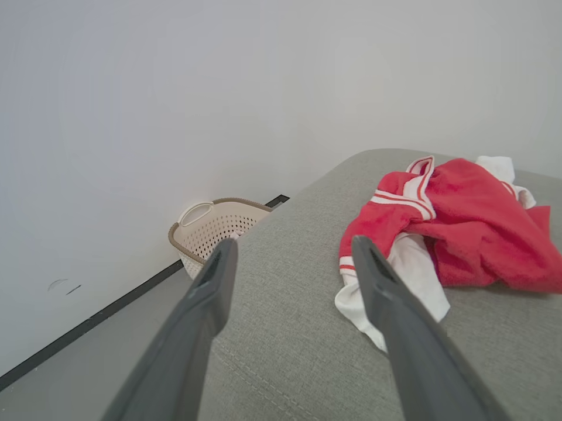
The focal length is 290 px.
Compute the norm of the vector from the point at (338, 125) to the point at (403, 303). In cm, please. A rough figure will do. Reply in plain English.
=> roughly 81 centimetres
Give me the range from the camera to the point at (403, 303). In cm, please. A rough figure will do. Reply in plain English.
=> 7 centimetres, roughly.
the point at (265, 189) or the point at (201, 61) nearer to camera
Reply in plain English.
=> The point at (201, 61), by the look of it.
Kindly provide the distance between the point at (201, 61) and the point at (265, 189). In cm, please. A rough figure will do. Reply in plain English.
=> 49 centimetres
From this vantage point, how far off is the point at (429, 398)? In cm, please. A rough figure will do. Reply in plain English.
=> It's 6 centimetres away.
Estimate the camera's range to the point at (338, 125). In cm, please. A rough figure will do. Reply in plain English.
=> About 82 centimetres from the camera.
